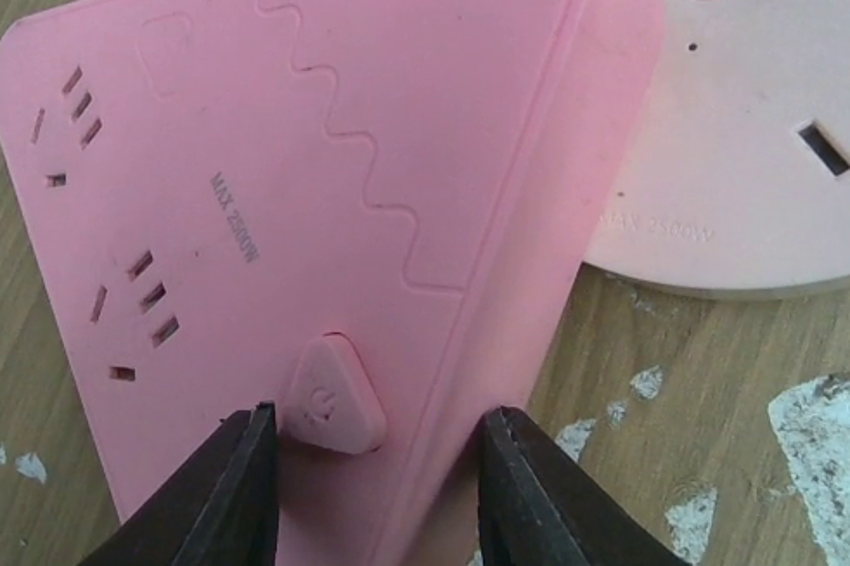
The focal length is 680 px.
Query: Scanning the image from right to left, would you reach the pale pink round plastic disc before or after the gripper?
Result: Before.
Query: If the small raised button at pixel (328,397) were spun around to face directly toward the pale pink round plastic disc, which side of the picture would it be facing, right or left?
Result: Right.
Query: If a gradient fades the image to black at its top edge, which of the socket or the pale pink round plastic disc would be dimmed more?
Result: The pale pink round plastic disc.
